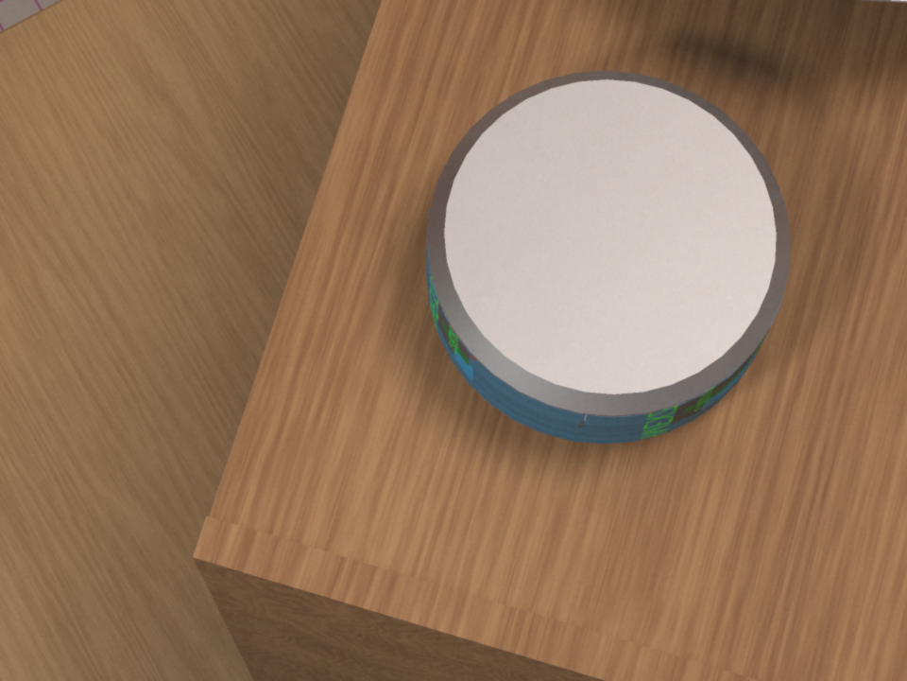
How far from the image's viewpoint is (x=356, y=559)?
1.782 ft

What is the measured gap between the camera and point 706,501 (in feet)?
1.799

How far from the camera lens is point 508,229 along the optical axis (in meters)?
0.530

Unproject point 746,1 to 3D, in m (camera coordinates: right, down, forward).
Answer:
(0.075, -0.087, 0.586)

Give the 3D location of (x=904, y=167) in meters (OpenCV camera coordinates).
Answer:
(0.113, -0.043, 0.573)

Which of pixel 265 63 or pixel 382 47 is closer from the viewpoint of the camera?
pixel 382 47

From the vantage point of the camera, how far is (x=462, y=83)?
578 mm

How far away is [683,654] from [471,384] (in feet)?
0.266

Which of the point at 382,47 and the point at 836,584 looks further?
the point at 382,47

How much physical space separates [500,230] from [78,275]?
44.0 cm

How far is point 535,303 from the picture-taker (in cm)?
52.5

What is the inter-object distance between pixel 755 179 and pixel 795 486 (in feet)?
0.247

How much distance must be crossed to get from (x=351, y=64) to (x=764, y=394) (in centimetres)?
44.6

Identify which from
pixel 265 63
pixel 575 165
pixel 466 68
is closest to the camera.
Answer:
pixel 575 165

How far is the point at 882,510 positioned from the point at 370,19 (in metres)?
0.480

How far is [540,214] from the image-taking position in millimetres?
531

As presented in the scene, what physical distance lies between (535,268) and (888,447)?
9.9 centimetres

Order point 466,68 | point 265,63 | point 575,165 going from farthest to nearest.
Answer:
1. point 265,63
2. point 466,68
3. point 575,165

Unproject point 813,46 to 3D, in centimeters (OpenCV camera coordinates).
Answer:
(9.2, -7.5, 58.2)

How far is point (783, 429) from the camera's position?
55.4cm

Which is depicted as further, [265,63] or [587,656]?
[265,63]

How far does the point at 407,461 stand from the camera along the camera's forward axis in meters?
0.550

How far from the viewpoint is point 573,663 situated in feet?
1.759
